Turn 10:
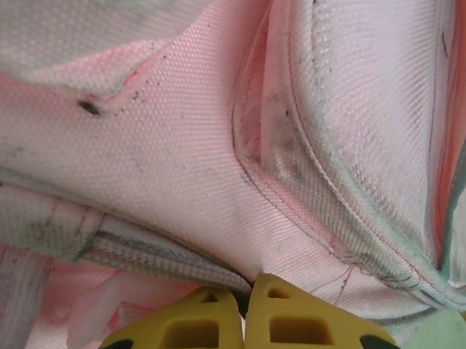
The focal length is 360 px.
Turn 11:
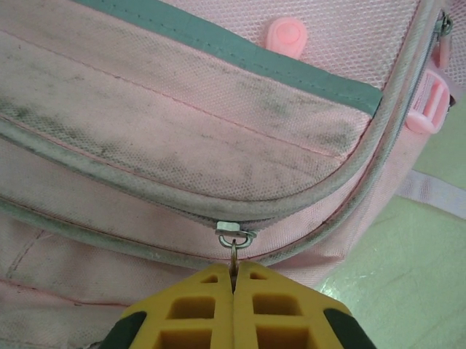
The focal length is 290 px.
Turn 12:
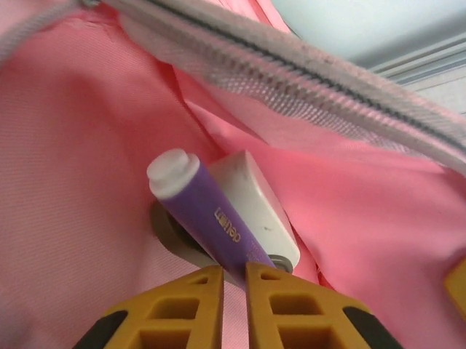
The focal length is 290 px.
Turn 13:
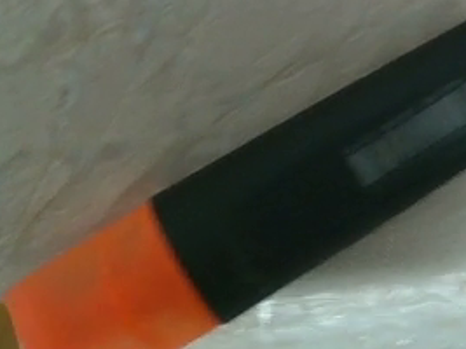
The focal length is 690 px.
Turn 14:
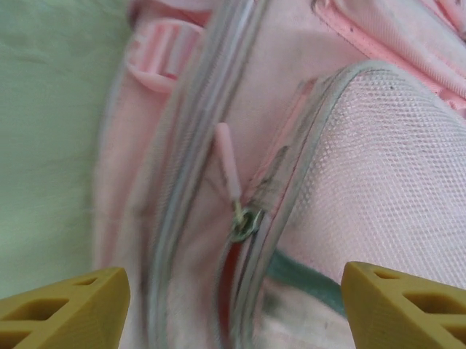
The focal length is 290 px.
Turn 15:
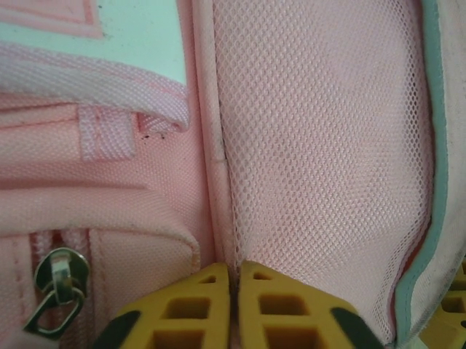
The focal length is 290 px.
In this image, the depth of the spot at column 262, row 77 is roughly 8.5 cm.
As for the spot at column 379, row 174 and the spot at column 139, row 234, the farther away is the spot at column 379, row 174.
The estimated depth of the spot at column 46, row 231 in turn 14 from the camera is 14.0 cm.
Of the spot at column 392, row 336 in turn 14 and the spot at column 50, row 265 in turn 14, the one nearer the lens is the spot at column 392, row 336 in turn 14.
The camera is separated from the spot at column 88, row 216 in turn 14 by 15.0 cm.
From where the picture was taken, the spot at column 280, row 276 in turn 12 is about 8.1 cm away.
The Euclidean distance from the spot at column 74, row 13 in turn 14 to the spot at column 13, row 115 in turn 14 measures 6.4 cm.
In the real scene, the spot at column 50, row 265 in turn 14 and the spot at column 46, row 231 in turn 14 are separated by 1.7 cm, point to point.
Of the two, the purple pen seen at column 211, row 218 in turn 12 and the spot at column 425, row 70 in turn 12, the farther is the spot at column 425, row 70 in turn 12.
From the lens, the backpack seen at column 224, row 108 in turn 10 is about 8.1 cm away.
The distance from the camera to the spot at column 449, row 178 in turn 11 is 24.0 cm.
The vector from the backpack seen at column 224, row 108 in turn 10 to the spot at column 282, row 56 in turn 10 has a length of 1.7 cm.
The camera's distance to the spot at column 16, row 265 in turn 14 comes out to 13.3 cm.
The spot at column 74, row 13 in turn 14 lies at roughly 15.3 cm from the camera.
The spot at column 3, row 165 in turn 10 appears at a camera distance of 6.0 cm.
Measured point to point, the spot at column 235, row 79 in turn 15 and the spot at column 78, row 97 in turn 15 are 4.3 cm apart.
